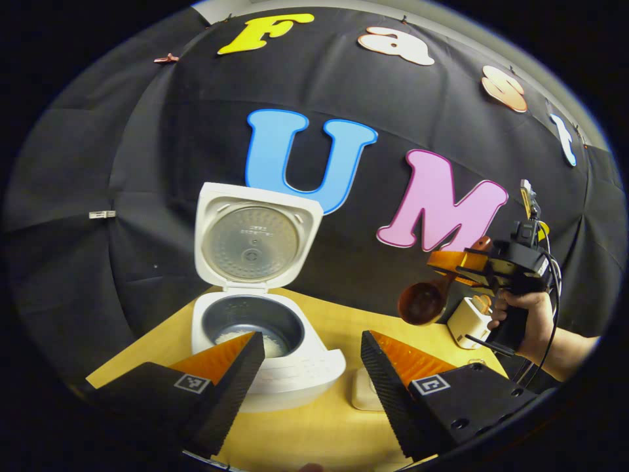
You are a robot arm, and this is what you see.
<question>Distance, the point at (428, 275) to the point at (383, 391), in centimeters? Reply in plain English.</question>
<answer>That's roughly 62.2 cm.</answer>
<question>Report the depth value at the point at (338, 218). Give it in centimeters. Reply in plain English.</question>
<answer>Somewhere near 56.2 cm.</answer>
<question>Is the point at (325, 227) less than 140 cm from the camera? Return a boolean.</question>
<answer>true</answer>
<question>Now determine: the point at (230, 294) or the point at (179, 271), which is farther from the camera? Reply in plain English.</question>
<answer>My answer is the point at (179, 271).</answer>
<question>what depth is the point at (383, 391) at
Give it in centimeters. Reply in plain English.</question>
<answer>Roughly 7.7 cm from the viewpoint.</answer>
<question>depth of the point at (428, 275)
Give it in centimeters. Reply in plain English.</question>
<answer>60.0 cm or so.</answer>
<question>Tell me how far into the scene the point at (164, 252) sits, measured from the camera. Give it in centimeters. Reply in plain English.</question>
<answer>Roughly 63.5 cm from the viewpoint.</answer>
